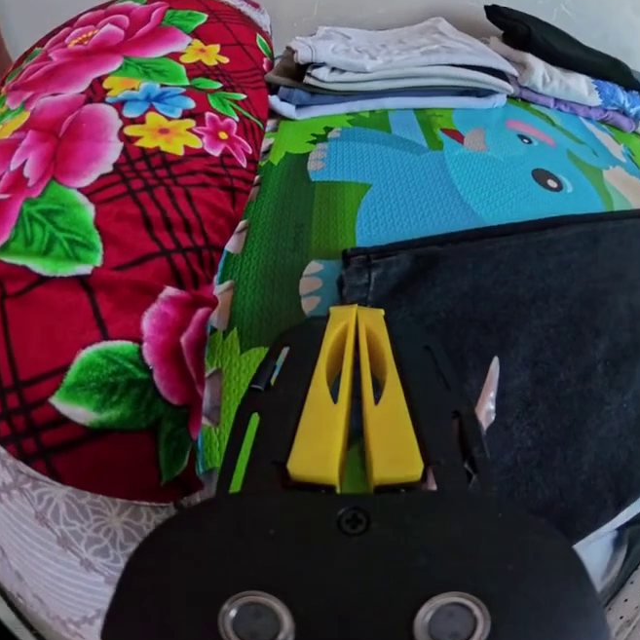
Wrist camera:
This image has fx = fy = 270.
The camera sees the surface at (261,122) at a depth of 36.1 cm.
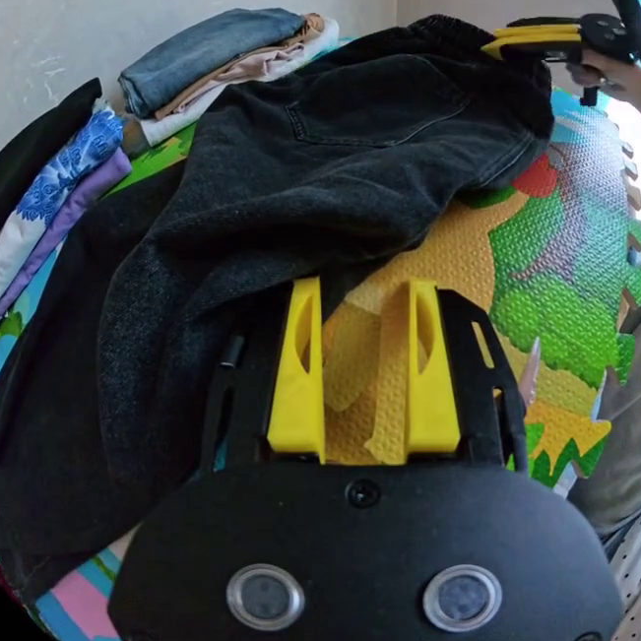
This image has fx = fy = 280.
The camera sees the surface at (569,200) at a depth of 22.6 cm.
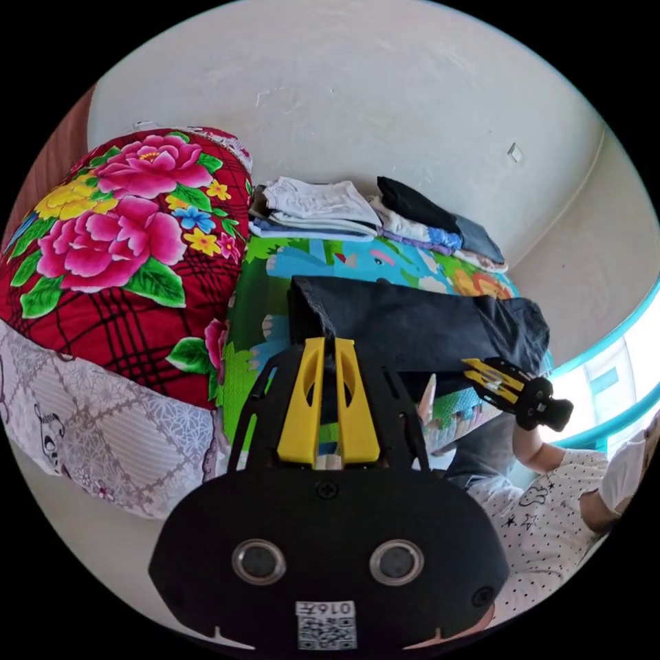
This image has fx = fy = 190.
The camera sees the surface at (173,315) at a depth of 24.0 cm.
